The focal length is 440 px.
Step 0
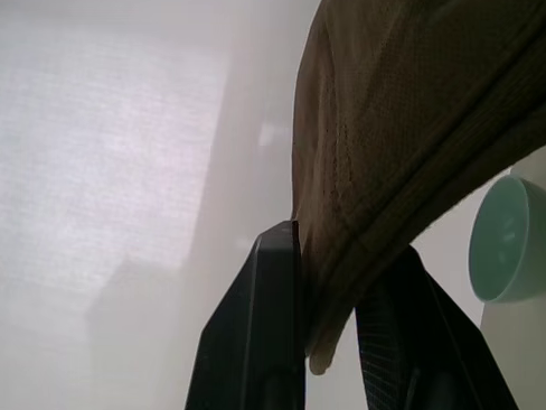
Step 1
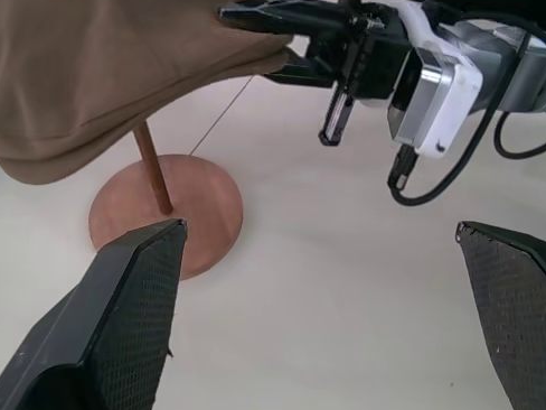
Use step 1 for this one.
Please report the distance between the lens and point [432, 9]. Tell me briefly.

Depth: 27.0 centimeters.

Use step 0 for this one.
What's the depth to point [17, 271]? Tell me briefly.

Estimated at 63.3 centimeters.

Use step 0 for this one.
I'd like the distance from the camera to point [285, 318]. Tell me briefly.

About 6.1 centimeters from the camera.

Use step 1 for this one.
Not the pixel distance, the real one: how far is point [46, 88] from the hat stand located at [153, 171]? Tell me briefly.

roughly 14.6 centimeters

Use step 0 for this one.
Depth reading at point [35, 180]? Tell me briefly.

Somewhere near 62.5 centimeters.

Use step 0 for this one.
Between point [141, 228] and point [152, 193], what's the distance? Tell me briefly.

5.1 centimeters

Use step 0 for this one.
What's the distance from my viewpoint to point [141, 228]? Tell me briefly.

62.0 centimeters, roughly.

